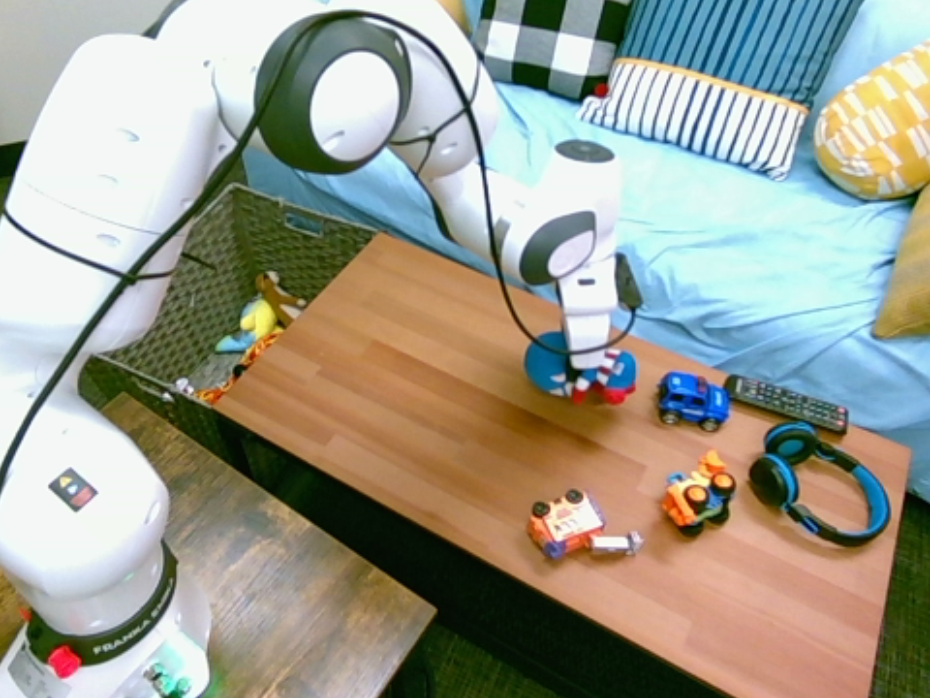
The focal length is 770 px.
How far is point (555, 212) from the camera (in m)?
0.82
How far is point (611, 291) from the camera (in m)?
0.90
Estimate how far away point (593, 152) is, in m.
0.84
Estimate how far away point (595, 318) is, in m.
0.91
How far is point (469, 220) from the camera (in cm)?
86.4
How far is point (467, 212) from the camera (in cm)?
86.5
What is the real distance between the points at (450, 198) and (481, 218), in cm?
4.1
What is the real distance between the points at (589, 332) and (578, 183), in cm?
18.8
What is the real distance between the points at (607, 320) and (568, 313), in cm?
4.6
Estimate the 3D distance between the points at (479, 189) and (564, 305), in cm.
17.1
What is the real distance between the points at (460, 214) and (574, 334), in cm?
20.2
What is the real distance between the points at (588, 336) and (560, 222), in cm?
17.1
